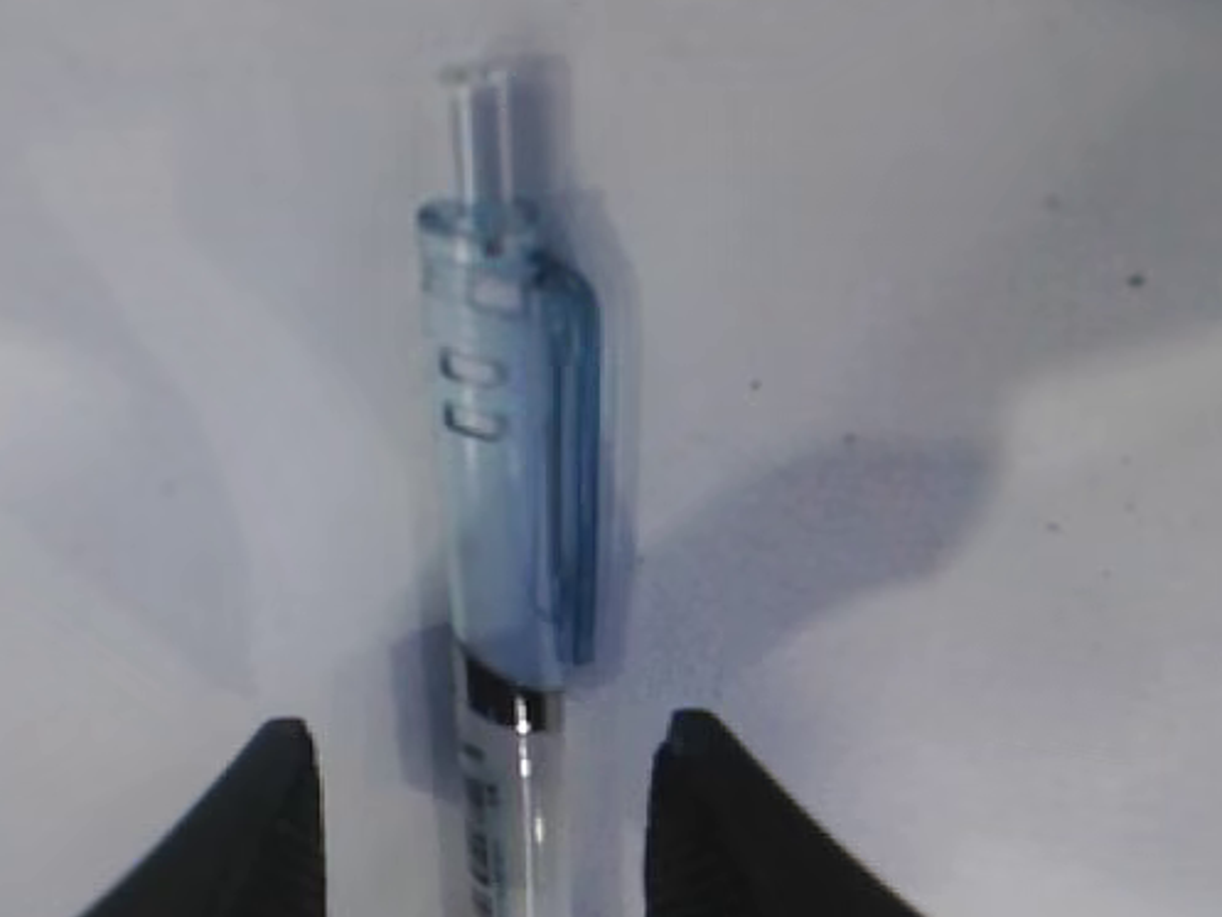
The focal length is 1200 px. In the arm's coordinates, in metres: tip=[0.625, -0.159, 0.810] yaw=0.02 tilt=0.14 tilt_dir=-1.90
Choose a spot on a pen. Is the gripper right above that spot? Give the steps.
Pen: at (512, 320)
Spot straight below the gripper: (479, 741)
Gap right in the picture ≈ 0.002 m
Gap up in the picture ≈ 0.043 m
Picture right, in the arm's axes = (cos(yaw), sin(yaw)) = (cos(0.02), sin(0.02)) = (1.000, 0.020)
Picture up, in the arm's axes = (-sin(yaw), cos(yaw)) = (-0.020, 1.000)
Move = gap right × picture right + gap up × picture up = 0.002 × (1.000, 0.020) + 0.043 × (-0.020, 1.000) = (0.001, 0.043) m
Goal = tip + move = (0.625, -0.159) + (0.001, 0.043) = (0.626, -0.116) m
Distance to move = √(0.001² + 0.043²) = 0.043 m
Lined up (within 0.02 m)? 0.043 ≥ 0.02, so no
